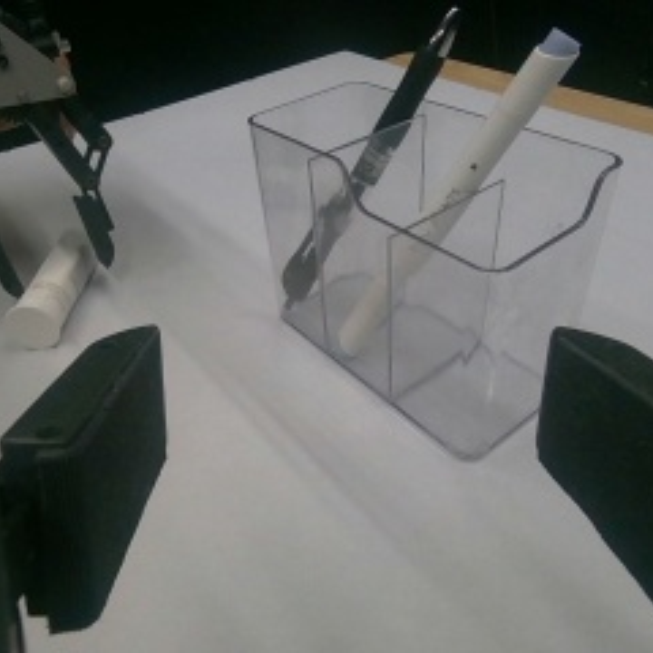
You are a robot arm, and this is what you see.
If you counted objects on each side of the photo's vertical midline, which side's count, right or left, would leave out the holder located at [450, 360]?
Left.
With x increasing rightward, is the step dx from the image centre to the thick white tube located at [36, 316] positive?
No.
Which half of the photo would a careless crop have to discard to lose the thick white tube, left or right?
Left.
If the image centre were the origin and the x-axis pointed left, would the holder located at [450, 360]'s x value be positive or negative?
Negative.
